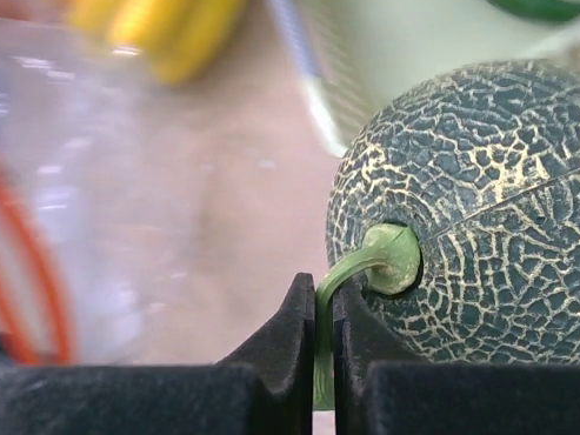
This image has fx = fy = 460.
Is the surface at <252, 81> at a shallower depth than the surface at <445, 14>? Answer yes or no.
no
Is the surface at <117, 87> at a shallower depth than the surface at <218, 116>? Answer yes or no.
no
Is the surface at <39, 72> at a shallower depth than the surface at <374, 0>? Answer yes or no.
no
